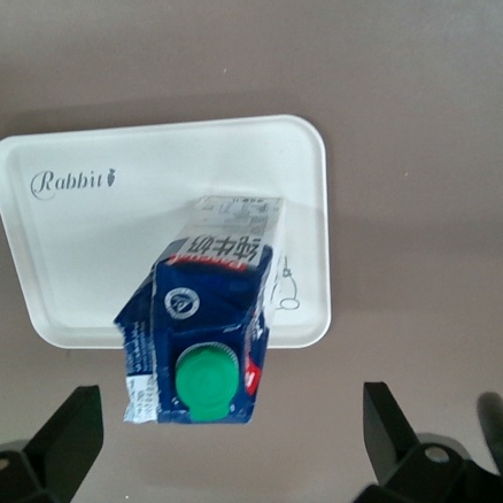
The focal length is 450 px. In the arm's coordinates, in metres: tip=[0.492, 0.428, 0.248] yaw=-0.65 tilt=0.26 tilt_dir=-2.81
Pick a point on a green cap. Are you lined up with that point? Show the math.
Green cap: at (207, 370)
Spot straight below the gripper: (263, 288)
Gap right in the image ~ -0.022 m
Gap up in the image ~ -0.023 m
Image right, in the arm's axes = (cos(yaw), sin(yaw)) = (cos(-0.65), sin(-0.65)) = (0.796, -0.605)
Image up, in the arm's axes = (-sin(yaw), cos(yaw)) = (0.605, 0.796)
Move = gap right * image right + gap up * image up = -0.022 * (0.796, -0.605) + (-0.023) * (0.605, 0.796) = (-0.031, -0.005) m
Goal = tip + move = (0.492, 0.428) + (-0.031, -0.005) = (0.461, 0.423) m
Length of the move = sqrt((-0.031)**2 + (-0.005)**2) = 0.031 m
Lined up (within 0.02 m)? 0.031 >= 0.02, so no
